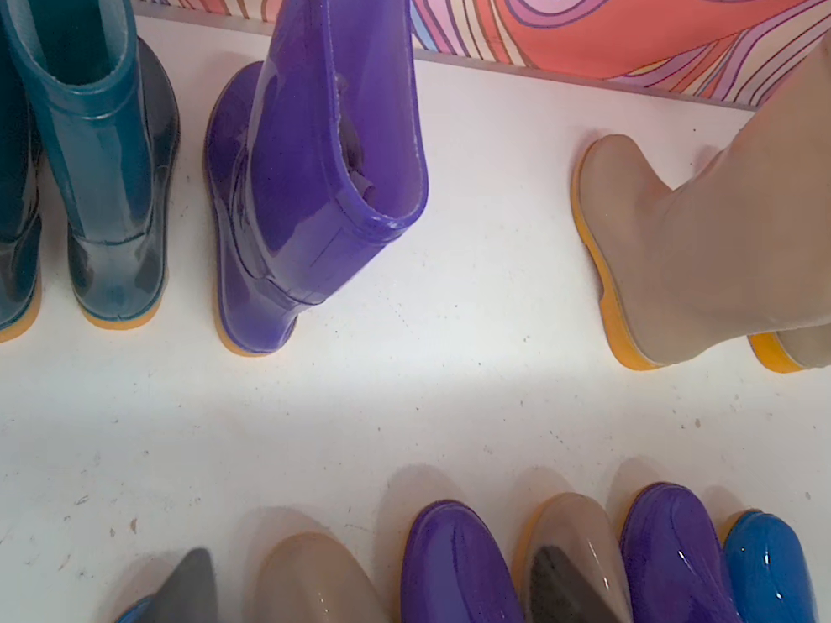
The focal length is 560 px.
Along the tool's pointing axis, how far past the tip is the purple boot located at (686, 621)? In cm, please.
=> 17.8 centimetres.
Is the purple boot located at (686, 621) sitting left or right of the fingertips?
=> Right.
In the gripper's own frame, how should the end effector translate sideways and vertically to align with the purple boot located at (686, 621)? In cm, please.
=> 21.5 centimetres right, 29.3 centimetres down.
